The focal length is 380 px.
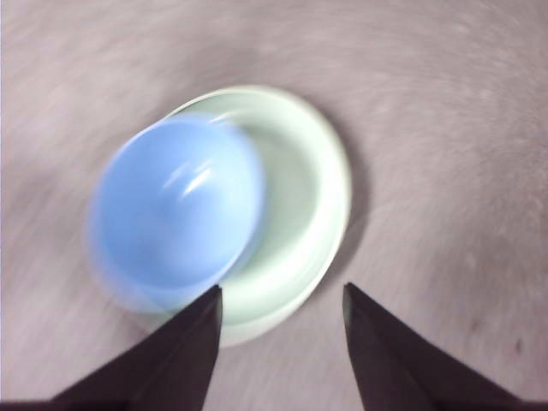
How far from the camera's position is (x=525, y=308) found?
22.4 cm

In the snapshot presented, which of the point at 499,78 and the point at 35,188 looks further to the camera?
the point at 35,188

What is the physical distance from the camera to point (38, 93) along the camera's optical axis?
0.438 metres

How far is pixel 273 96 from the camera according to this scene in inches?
12.06

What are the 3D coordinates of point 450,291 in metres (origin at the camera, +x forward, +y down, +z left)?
(0.239, 0.054, -0.105)

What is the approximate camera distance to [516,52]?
0.272 metres

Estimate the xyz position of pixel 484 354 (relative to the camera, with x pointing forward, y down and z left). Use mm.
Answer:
(224, 87, -117)

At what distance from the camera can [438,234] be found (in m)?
0.252

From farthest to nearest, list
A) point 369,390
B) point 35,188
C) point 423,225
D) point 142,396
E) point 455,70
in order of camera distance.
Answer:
point 35,188, point 455,70, point 423,225, point 369,390, point 142,396

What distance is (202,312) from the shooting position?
10.1cm

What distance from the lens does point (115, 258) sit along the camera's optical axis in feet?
0.919

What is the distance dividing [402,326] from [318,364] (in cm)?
17.7

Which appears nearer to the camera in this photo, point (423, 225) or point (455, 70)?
point (423, 225)

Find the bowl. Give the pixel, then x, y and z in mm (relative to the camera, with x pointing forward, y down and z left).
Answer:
[175, 211], at (315, 6, 86)

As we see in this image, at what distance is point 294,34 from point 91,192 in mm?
238

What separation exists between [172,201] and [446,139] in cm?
21.3

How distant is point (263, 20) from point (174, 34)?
0.322ft

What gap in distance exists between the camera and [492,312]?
0.751 feet
